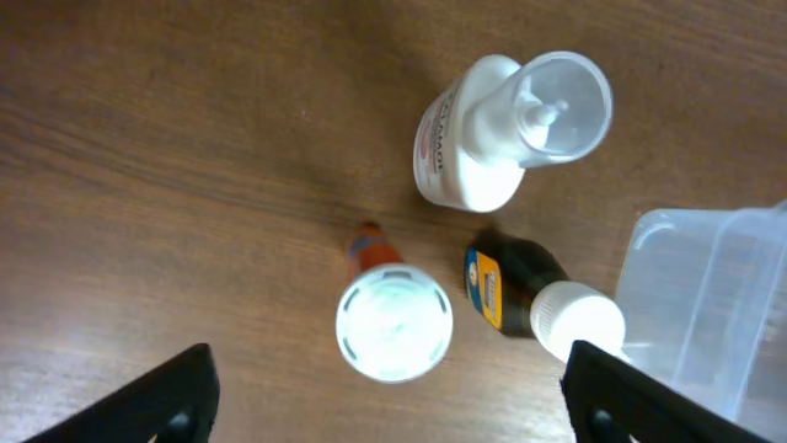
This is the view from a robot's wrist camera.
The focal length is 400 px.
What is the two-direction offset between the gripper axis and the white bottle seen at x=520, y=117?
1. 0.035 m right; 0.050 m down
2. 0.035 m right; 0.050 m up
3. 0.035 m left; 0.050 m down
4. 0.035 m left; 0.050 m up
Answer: 2
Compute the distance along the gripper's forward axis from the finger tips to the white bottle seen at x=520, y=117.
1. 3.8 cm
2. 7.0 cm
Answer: 1
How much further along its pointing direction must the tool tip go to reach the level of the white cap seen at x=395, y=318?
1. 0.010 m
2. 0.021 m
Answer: 2
